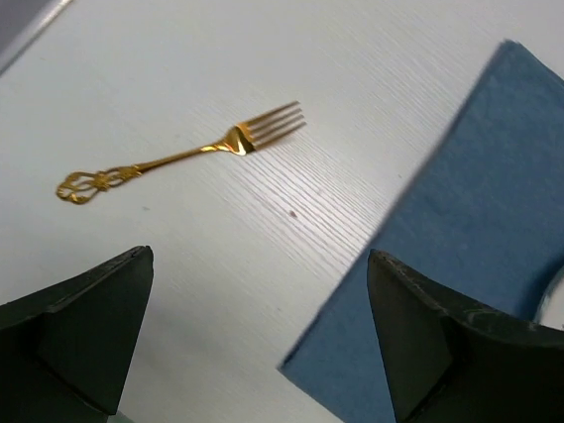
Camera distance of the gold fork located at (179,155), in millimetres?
About 315mm from the camera.
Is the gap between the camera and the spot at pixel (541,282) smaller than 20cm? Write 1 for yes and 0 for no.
0
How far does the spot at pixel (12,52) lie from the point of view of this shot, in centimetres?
Around 30.3cm.
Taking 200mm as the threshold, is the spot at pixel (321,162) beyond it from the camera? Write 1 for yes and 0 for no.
1
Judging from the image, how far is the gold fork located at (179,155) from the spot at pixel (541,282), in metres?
About 0.338m apart.
